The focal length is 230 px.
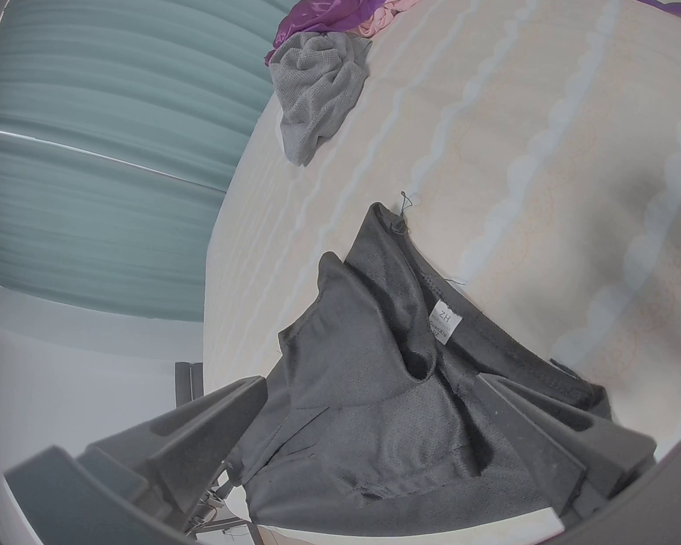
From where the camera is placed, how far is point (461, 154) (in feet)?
0.447

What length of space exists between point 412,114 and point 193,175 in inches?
65.36

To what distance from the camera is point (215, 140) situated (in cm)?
124.6

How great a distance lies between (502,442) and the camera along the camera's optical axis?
0.081 m

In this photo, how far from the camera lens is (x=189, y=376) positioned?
1980mm

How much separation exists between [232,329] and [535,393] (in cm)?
58.5

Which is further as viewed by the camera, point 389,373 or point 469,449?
point 389,373

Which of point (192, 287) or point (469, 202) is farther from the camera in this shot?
point (192, 287)

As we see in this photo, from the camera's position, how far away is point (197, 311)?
227.5 centimetres

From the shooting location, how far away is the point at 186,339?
218.2 centimetres

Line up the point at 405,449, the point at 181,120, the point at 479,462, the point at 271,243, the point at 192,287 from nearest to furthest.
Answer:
the point at 479,462, the point at 405,449, the point at 271,243, the point at 181,120, the point at 192,287

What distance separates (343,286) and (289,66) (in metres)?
0.309

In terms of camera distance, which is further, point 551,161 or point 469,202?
point 469,202

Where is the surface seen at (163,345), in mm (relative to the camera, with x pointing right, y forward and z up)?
(-1824, 1984, -740)

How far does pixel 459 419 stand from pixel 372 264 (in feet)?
0.386

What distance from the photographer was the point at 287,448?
245 millimetres

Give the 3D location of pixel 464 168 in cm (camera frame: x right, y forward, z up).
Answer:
(8.4, 13.4, 7.1)

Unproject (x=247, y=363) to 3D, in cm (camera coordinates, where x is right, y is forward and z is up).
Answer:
(-18.3, 41.5, -17.5)

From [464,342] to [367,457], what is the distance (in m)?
0.113

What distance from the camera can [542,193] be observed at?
92mm

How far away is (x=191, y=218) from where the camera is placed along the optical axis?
155.5 cm

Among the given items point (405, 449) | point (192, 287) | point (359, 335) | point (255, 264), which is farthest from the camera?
point (192, 287)

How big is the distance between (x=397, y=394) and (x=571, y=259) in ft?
0.417
